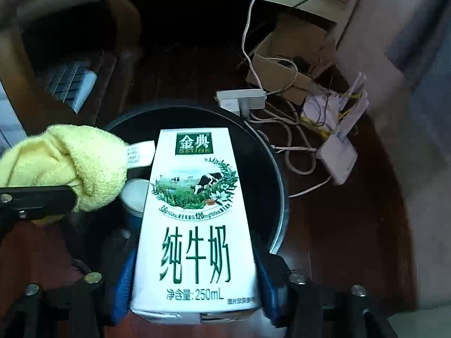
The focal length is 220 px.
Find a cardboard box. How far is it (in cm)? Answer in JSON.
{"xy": [196, 273], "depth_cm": 8.4}
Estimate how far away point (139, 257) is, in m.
0.090
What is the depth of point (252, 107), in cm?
56.3
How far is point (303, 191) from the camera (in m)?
0.487
